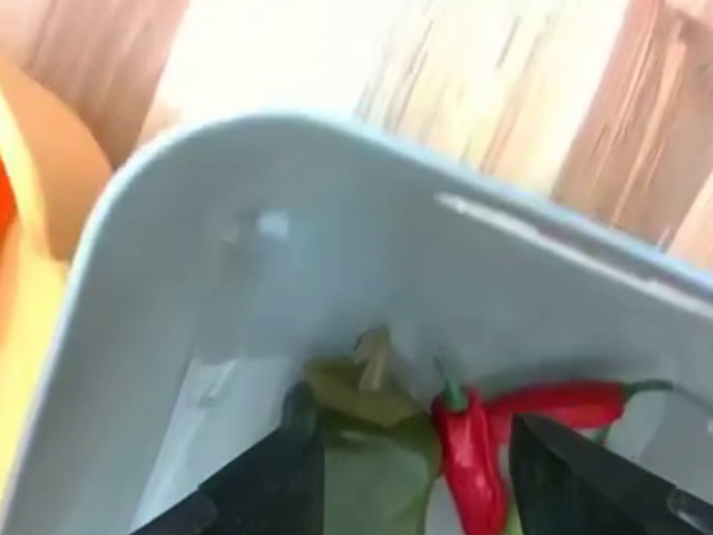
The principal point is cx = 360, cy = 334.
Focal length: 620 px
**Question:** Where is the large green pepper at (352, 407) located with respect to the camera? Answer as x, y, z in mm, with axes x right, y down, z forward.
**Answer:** (-2, 16, 135)

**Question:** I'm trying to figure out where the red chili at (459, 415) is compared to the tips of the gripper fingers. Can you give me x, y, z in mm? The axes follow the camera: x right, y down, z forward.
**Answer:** (13, 0, 37)

